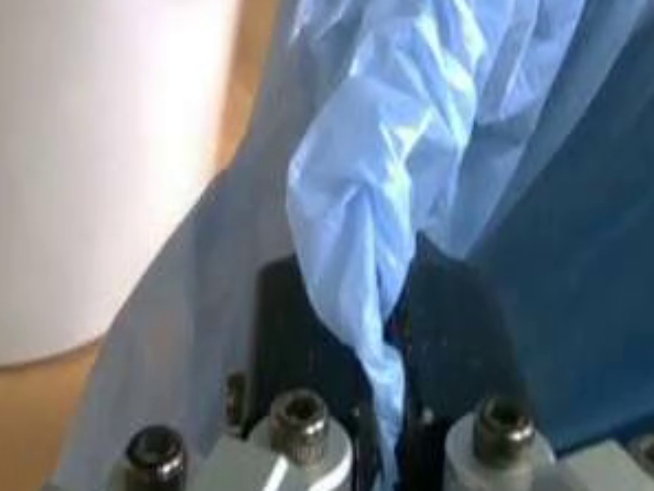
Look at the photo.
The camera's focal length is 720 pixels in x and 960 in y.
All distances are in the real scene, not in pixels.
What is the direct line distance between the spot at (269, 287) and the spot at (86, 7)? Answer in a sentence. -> The distance separating the spot at (269, 287) and the spot at (86, 7) is roughly 284 millimetres.
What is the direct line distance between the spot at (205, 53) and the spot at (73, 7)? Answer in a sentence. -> The distance separating the spot at (205, 53) and the spot at (73, 7) is roughly 110 millimetres.
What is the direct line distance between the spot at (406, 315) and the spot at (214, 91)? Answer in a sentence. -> The distance separating the spot at (406, 315) and the spot at (214, 91) is roughly 397 millimetres.
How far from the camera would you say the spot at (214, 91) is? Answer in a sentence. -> Looking through the camera, the spot at (214, 91) is about 487 millimetres away.
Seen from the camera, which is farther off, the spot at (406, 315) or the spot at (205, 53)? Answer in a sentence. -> Checking the spot at (406, 315) against the spot at (205, 53), the farther from the camera turns out to be the spot at (205, 53).
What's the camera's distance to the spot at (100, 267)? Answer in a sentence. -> From where the picture was taken, the spot at (100, 267) is about 475 millimetres away.
